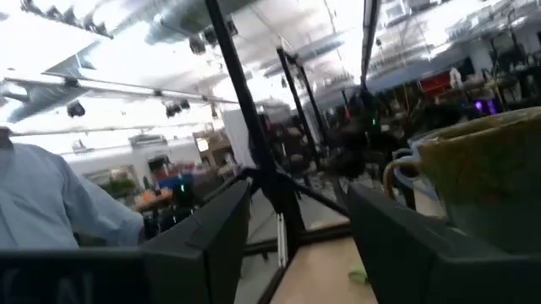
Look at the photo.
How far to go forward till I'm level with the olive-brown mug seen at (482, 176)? 10.3 cm.
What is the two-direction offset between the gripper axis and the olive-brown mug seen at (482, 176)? Right: 16.0 cm, then down: 4.0 cm.
